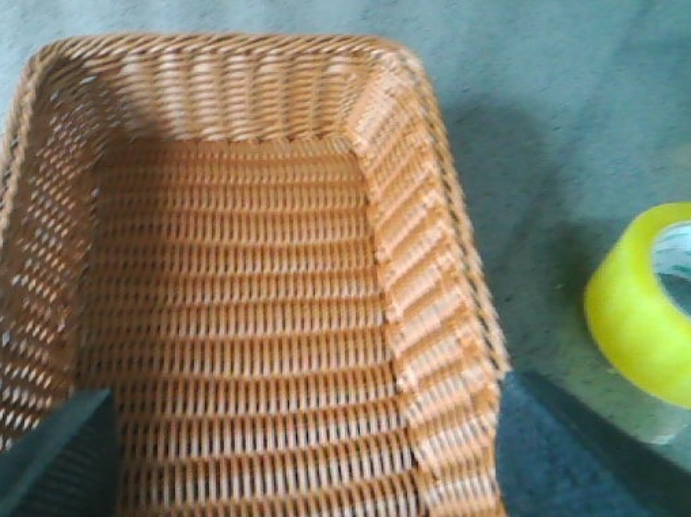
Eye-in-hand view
> For this image, is the spot at pixel x=253, y=125 less than 90 cm away from the camera?
Yes
> I'd like to know the distance between the spot at pixel x=622, y=246 and the spot at pixel x=600, y=11. (in centimetres)
31.3 cm
> Calculate the distance from the spot at pixel x=393, y=417 to the spot at pixel x=253, y=125. (in centimetres)
21.6 cm
> Which object, the spot at pixel x=622, y=246 or the spot at pixel x=600, y=11, has more distance to the camera?
The spot at pixel x=600, y=11
> distance camera the spot at pixel x=500, y=346
(in centimetres)
31.3 cm
> At what distance from the camera does the spot at pixel x=19, y=259 appear? (in centimetres)
32.3 cm
